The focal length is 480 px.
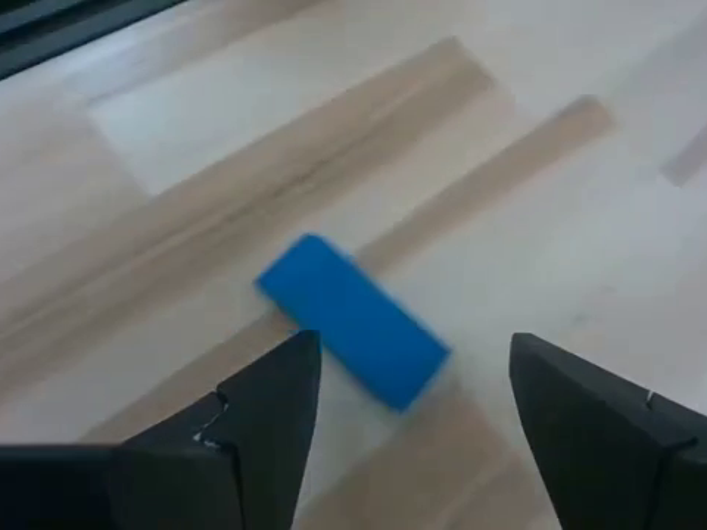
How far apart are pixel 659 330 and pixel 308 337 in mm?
103

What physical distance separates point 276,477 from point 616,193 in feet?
0.436

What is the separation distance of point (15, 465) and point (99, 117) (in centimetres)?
12.5

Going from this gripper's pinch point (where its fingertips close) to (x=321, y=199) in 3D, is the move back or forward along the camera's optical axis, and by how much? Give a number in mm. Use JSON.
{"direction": "forward", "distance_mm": 27}

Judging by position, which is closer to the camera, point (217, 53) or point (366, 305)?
point (366, 305)

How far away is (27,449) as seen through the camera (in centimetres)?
3.5

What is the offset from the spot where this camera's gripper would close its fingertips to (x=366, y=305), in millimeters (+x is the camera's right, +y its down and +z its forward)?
(-11, -9, 17)

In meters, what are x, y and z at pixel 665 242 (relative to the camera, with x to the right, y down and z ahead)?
(0.097, -0.007, 0.144)

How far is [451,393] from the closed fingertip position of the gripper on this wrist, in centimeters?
2.2

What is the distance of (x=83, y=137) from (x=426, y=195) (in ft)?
0.319

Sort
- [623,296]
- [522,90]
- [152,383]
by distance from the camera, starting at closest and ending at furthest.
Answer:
[152,383] → [623,296] → [522,90]

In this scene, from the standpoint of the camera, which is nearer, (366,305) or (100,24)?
(366,305)

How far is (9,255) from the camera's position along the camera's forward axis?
0.398ft

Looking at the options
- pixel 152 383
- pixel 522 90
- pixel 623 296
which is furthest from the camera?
pixel 522 90

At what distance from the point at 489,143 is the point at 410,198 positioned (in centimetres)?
3.4

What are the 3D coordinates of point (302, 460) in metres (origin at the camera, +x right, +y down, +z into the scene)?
(-0.010, 0.037, 0.091)

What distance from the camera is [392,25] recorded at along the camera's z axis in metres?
0.160

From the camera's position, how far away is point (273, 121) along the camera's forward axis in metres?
0.142

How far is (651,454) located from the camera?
0.059 metres

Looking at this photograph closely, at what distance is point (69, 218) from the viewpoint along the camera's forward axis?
0.126 meters

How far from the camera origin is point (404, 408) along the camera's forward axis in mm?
119

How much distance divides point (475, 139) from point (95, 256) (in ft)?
0.371

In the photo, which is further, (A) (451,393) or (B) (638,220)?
(B) (638,220)

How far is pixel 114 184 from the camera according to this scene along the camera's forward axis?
5.14 inches

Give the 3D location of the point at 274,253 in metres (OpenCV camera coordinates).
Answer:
(-0.021, -0.003, 0.129)

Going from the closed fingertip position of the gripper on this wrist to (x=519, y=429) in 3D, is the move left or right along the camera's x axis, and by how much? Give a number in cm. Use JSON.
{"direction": "right", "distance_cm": 2.8}

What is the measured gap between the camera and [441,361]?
0.123 meters
